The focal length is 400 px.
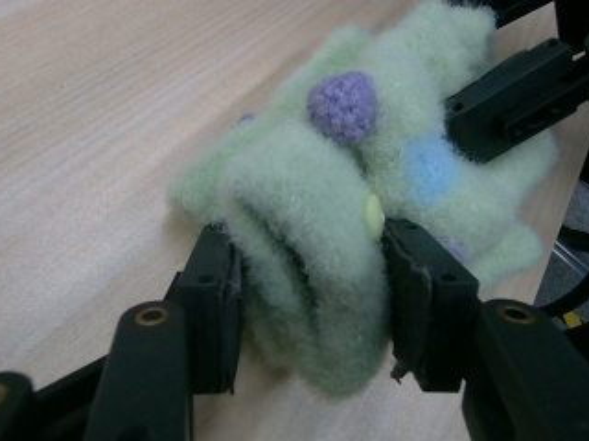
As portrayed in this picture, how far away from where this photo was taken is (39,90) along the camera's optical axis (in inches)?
4.37

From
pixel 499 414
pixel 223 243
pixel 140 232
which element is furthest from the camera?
pixel 140 232

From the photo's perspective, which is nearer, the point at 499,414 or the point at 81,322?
the point at 499,414

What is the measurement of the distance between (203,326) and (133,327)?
12mm

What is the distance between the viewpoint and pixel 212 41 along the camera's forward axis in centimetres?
14.1

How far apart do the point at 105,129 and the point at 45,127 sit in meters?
0.016

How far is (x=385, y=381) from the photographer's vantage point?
11.6 centimetres

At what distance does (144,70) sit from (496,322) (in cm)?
12.0

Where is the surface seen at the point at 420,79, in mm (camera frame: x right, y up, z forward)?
(34, 38, 108)

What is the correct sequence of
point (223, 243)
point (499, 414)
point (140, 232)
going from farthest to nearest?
point (140, 232), point (223, 243), point (499, 414)

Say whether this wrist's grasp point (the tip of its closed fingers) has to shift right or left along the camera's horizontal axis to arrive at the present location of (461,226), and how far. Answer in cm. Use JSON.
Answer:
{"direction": "right", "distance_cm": 3.9}

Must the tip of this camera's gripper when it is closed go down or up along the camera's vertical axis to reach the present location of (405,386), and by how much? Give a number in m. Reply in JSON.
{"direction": "down", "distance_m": 0.041}

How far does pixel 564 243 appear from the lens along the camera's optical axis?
1.038 m

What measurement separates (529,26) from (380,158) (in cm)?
17.9

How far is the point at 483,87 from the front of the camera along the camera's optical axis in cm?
9.7

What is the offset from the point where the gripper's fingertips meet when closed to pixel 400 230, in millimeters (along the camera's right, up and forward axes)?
(18, 5, -25)

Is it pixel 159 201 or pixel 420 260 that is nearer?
pixel 420 260

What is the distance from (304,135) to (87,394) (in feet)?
0.225

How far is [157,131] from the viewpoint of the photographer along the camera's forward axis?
120 mm

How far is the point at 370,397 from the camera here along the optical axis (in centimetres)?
11.2

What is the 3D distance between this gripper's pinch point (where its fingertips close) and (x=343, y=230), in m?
0.034

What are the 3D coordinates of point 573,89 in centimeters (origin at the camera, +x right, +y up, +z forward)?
(7.0, 3.3, 10.2)

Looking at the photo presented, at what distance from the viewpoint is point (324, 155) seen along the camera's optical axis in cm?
9.8

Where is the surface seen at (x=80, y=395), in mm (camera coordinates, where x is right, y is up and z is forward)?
(-33, -27, 59)

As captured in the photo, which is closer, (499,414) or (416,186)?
(499,414)

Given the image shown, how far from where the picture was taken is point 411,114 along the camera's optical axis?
0.341 feet

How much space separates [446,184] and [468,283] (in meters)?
0.047
